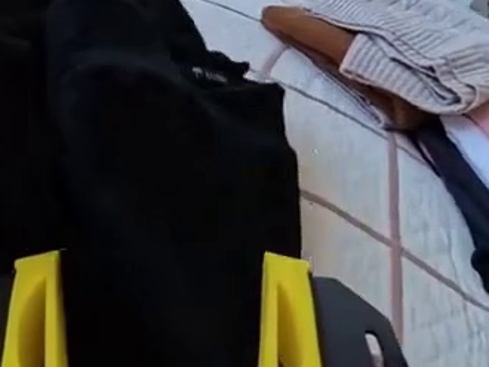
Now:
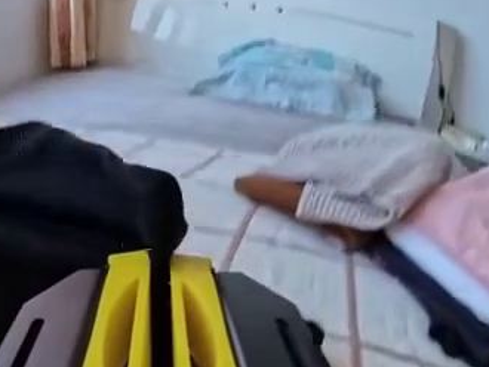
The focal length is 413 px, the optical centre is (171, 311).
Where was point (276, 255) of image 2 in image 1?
[306, 109]
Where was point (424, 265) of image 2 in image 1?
[485, 178]
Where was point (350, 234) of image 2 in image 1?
[400, 110]
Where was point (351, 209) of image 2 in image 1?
[411, 80]
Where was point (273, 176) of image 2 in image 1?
[316, 16]
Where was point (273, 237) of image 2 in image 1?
[304, 87]
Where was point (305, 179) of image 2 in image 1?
[358, 30]
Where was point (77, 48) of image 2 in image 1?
out of view
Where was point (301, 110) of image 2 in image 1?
out of view
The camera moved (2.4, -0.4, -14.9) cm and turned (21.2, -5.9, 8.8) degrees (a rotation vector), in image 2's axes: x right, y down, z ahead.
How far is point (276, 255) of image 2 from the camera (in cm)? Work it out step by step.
Match in image 1: (306, 109)
Lens distortion: too large to triangulate
Depth ≈ 66.4 cm
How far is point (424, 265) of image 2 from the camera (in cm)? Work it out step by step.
Match in image 1: (485, 178)
Lens distortion: too large to triangulate
Depth ≈ 56.1 cm
